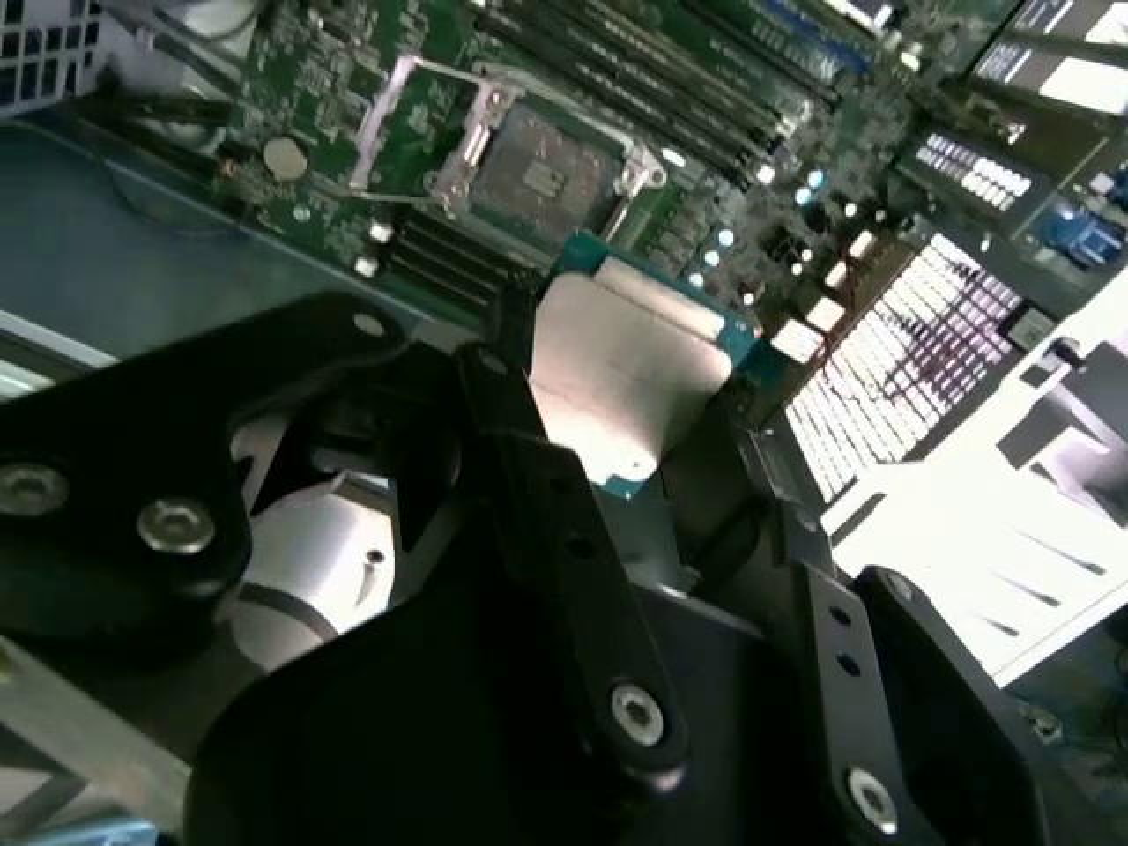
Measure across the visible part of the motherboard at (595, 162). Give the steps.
Actual size ~ 31.8 cm
Opposite edges: (224, 162), (889, 162)
Size in pixels = 889 - 224 = 665 px
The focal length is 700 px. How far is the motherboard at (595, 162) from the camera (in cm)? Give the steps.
Depth = focal length * actual size / size in pixels = 700 * 31.8 / 665 = 33.5 cm
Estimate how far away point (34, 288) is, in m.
0.24
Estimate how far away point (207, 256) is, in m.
0.32
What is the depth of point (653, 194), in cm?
34.3
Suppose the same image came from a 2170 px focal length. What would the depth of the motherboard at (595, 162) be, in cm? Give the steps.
Depth = focal length * actual size / size in pixels = 2170 * 31.8 / 665 = 103.8 cm
